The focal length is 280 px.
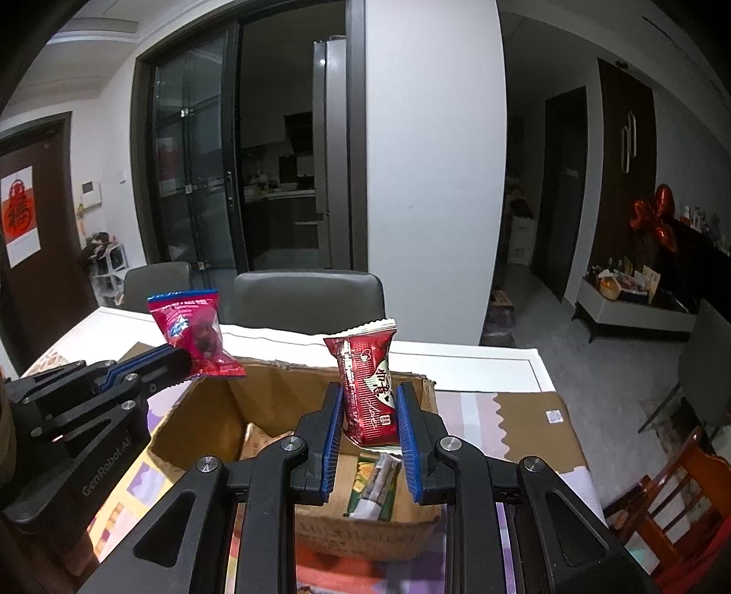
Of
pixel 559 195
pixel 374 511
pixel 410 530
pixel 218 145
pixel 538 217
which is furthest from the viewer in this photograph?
pixel 538 217

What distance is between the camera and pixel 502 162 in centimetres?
97.8

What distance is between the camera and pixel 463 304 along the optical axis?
1337mm

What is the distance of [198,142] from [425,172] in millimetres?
1310

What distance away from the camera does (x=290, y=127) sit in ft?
9.25

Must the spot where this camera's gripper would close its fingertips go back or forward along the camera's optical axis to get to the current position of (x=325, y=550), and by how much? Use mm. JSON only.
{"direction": "forward", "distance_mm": 71}

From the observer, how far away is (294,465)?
0.232 feet

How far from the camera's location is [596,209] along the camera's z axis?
1.57m

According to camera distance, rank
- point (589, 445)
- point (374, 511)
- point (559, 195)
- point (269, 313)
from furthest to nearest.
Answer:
point (559, 195)
point (589, 445)
point (269, 313)
point (374, 511)

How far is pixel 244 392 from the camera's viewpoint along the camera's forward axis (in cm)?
30.3

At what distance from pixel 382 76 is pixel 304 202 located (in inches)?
97.72

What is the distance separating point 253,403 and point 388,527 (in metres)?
0.23

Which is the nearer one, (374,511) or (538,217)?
(374,511)

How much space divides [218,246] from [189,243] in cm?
24.7

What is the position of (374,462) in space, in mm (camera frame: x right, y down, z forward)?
(6, 179, 308)

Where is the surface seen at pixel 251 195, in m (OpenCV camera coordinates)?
(-1.525, -1.538, 3.184)

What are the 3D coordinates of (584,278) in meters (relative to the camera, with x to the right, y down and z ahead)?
(1.755, -0.294, 1.804)

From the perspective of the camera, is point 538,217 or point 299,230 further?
point 299,230

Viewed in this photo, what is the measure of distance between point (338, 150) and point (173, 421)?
1342 millimetres

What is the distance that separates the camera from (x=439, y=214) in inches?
45.08

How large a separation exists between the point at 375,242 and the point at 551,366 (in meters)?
1.34

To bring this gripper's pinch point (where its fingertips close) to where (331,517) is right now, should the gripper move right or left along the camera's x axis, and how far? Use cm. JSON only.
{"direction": "left", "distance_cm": 2.5}

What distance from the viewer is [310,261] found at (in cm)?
310.1

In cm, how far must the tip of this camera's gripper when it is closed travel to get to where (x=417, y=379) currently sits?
14.1

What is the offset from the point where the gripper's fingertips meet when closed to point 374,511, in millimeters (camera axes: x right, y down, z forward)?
(4, 168, 112)

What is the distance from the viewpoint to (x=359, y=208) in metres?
1.19

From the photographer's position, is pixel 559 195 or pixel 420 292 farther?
pixel 559 195
